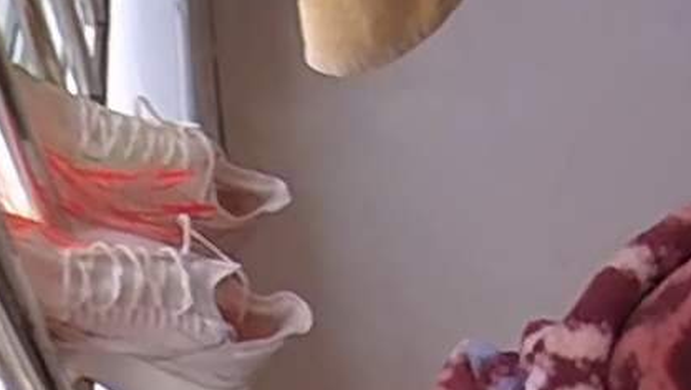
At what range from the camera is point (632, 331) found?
0.300 m

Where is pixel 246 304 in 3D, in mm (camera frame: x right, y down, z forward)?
(-76, 84, 767)

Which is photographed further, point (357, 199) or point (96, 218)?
point (357, 199)

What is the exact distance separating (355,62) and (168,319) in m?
0.258

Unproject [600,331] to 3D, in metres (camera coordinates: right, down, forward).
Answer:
(0.074, 0.039, 0.300)

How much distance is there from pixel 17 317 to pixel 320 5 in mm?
342

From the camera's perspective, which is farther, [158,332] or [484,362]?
[158,332]

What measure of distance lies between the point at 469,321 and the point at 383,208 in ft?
0.957

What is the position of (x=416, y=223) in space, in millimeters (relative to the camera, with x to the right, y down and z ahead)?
(134, 53, 1907)

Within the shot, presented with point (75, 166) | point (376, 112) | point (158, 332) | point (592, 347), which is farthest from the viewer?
point (376, 112)

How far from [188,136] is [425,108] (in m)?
0.979

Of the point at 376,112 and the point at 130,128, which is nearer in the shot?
the point at 130,128

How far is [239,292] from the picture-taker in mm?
765

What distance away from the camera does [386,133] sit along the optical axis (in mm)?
1766

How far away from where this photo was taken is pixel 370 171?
184.5 cm

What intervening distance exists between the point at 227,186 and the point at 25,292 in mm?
319

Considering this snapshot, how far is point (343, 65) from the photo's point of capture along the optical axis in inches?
31.67

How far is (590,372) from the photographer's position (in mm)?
295

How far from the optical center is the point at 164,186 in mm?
791

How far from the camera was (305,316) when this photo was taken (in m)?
0.756

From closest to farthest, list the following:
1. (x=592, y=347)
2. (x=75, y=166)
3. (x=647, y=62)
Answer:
(x=592, y=347)
(x=75, y=166)
(x=647, y=62)

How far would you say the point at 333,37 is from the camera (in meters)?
0.788

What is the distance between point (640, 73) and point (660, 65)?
0.032m
